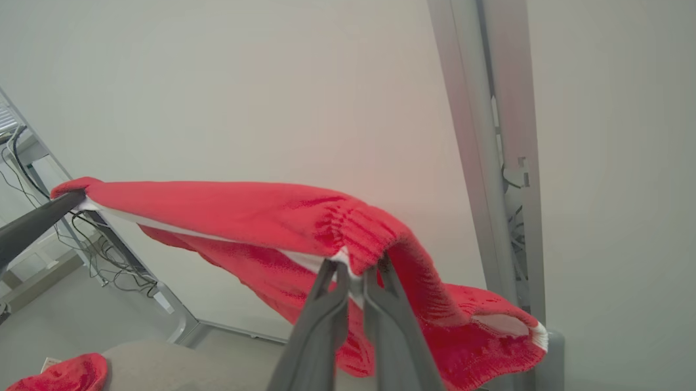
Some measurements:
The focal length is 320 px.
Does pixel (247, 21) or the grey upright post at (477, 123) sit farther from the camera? Pixel (247, 21)
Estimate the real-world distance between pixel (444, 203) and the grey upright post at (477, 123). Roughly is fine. 107 mm
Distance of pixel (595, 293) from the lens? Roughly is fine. 363 mm
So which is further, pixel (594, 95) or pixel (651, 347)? Pixel (651, 347)
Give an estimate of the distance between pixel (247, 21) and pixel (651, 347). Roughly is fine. 621 mm
